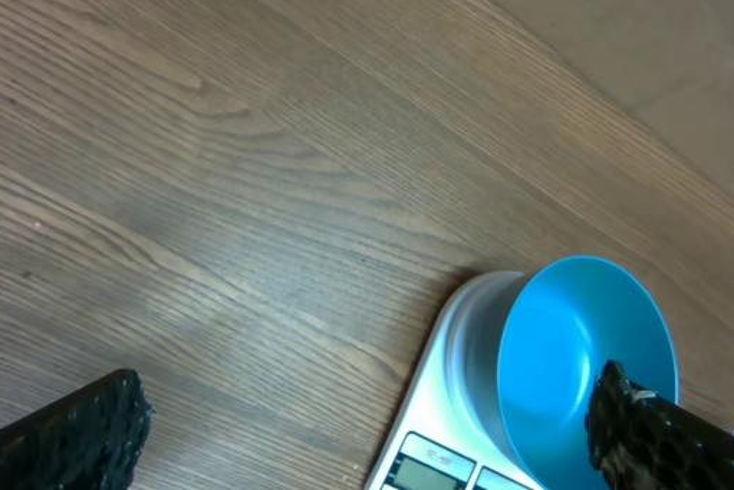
Based on this wrist cam shot, is the blue bowl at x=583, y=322 left of where the TCP is now? No.
What's the distance from the claw tips to the white scale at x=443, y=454? Around 30.0 cm.
